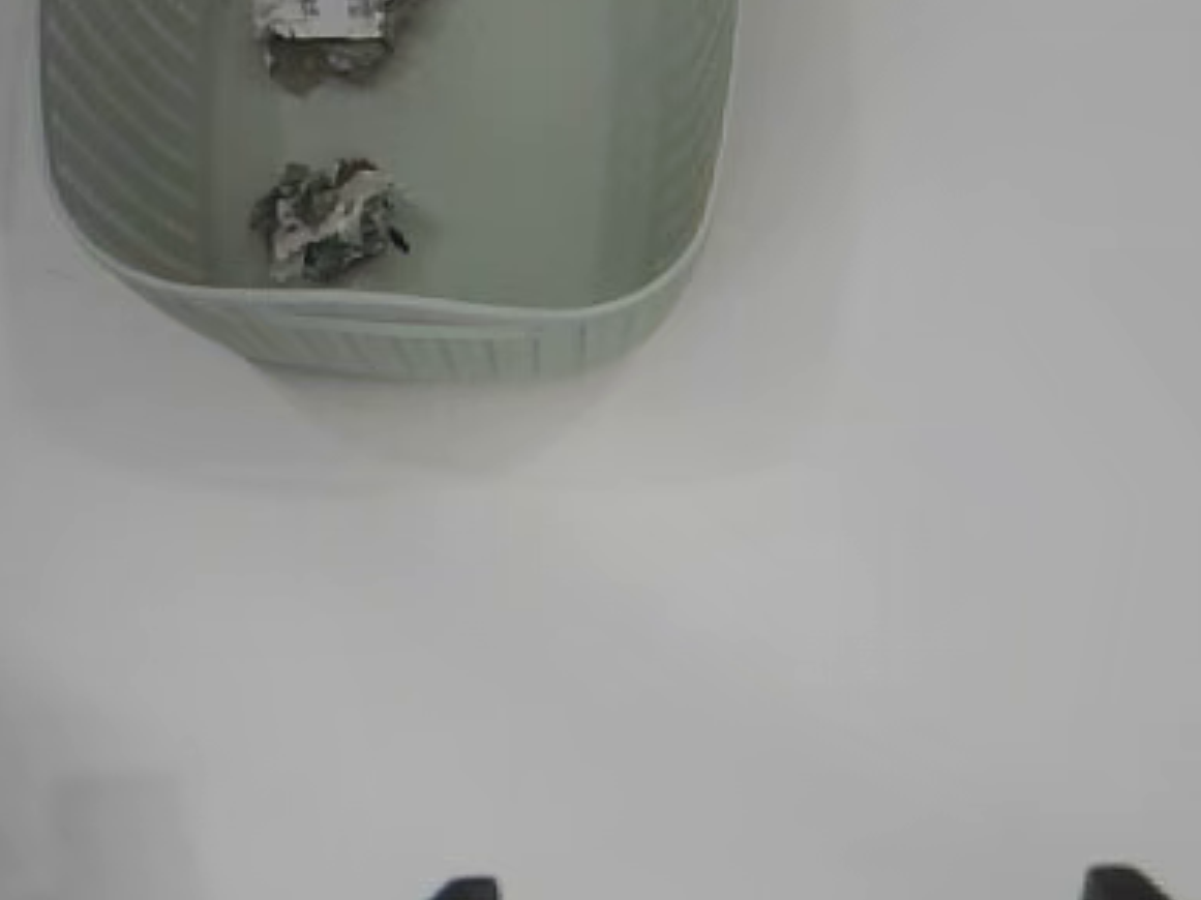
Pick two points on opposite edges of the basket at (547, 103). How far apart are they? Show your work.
Physical size ≈ 15.1 cm
Opposite edges: (48, 145), (721, 145)
Apparent size = 721 − 48 = 673 px
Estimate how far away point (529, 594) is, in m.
0.423
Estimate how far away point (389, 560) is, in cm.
42.1
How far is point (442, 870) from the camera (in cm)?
40.9
